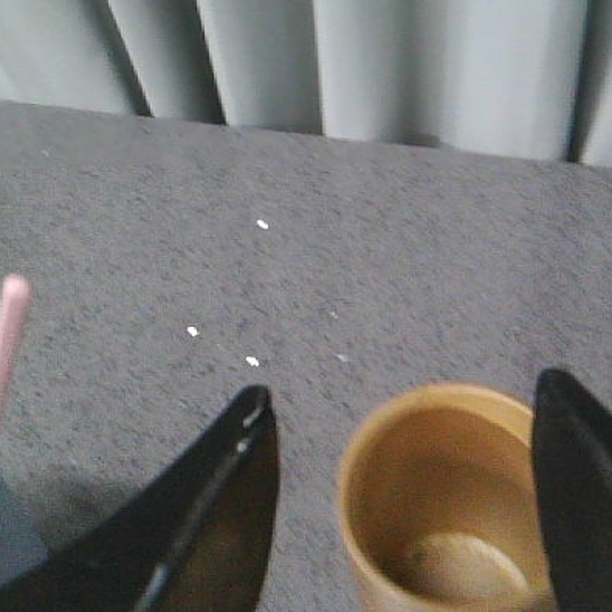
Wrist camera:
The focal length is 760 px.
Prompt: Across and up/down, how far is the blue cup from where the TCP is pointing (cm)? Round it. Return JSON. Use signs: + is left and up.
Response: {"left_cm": 15, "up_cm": -14}

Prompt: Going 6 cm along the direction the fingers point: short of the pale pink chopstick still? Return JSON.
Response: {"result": true}

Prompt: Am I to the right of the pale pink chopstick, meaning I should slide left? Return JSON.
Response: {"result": true}

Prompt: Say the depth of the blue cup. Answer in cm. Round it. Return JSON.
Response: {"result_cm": 28}

